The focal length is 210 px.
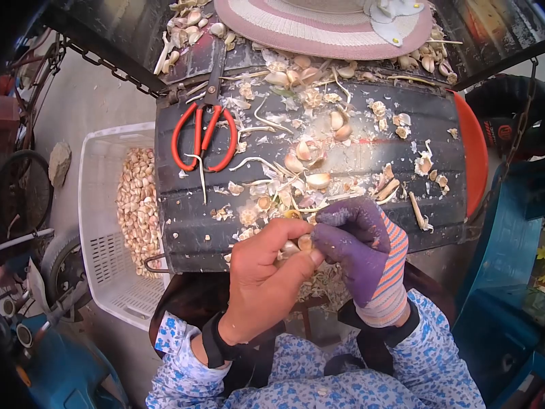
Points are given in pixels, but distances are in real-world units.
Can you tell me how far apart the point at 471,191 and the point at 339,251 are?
838mm

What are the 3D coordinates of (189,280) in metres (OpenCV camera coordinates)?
(-0.172, 0.154, 0.384)

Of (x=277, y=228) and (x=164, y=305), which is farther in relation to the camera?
(x=164, y=305)

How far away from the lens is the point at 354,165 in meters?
0.268

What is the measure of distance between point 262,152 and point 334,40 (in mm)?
196

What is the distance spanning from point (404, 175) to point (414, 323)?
0.209 meters

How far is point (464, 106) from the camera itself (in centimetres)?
48.1

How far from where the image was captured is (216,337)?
0.566ft

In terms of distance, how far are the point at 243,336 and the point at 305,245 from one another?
10.6 centimetres

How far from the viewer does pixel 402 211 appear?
26.9cm

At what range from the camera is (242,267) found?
0.160m

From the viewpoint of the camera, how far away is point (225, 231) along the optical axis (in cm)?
29.0

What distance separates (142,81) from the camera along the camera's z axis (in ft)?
0.779

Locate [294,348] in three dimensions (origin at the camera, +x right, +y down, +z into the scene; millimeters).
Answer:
(40, 303, 363)

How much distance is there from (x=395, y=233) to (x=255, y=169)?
0.629 ft

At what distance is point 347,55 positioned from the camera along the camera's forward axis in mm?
215

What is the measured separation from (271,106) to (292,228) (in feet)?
0.602

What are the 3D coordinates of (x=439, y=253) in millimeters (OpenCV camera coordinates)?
(716, 209, 671)

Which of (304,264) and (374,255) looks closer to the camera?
(374,255)

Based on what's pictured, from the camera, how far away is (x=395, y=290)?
0.149 metres

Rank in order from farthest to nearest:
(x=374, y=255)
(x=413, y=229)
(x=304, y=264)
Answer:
1. (x=413, y=229)
2. (x=304, y=264)
3. (x=374, y=255)

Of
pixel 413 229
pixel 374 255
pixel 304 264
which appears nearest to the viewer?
pixel 374 255

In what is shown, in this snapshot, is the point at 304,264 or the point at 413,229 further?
the point at 413,229
